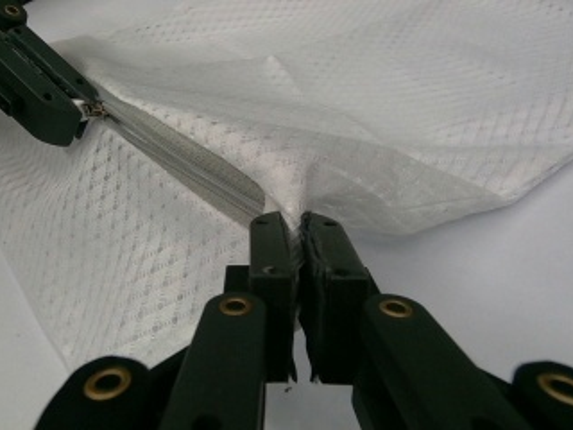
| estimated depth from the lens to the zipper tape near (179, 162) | 0.15m |
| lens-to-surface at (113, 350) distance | 0.12m |
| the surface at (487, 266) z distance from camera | 0.16m |
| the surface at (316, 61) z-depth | 0.25m |
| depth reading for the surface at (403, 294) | 0.15m |
